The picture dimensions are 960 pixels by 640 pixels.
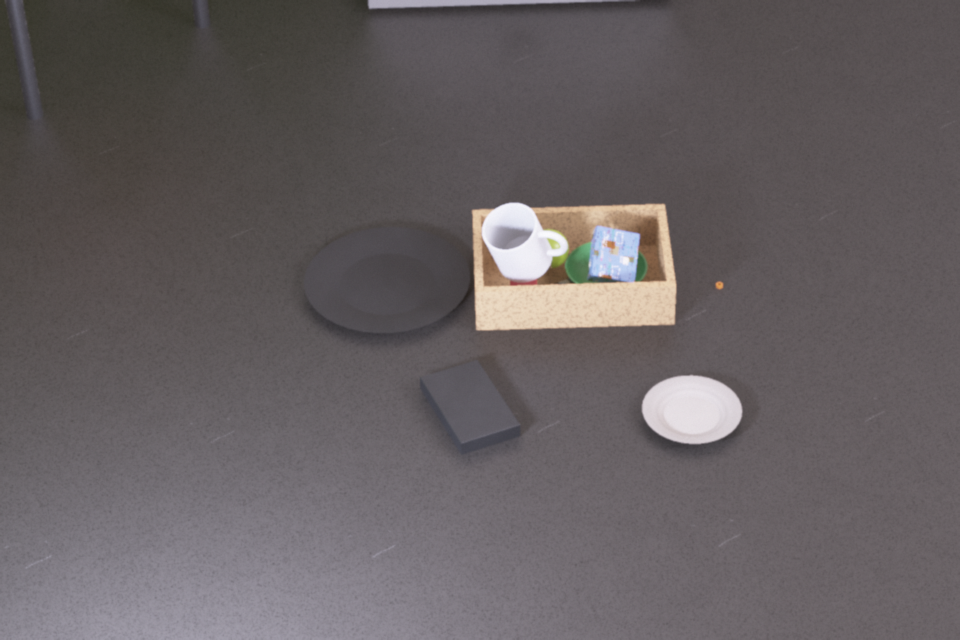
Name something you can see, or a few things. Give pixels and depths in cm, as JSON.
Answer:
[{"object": "box", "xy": [613, 256], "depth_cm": 339.8}, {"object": "mug", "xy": [520, 242], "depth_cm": 342.0}]

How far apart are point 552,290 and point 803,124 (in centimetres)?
67.7

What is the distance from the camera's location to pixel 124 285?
347.8cm

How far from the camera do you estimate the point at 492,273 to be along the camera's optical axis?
11.407 feet

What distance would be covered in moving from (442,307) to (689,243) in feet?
1.380

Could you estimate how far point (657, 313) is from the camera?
3.367 meters

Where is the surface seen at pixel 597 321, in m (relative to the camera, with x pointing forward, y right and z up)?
(3.374, 0.178, -0.002)

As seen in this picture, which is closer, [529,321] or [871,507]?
[871,507]

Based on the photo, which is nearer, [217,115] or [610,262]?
[610,262]

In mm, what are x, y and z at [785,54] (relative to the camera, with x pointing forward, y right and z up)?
(3923, 537, 467)

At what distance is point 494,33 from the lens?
3992 mm

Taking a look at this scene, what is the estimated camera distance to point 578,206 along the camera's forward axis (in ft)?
11.830

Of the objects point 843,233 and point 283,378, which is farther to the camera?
point 843,233

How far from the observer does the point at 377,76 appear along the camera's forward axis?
153.41 inches

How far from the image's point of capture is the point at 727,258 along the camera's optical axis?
3498 mm

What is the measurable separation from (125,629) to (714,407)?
0.904 metres

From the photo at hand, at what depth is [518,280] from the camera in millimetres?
3384

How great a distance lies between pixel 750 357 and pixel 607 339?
0.216m
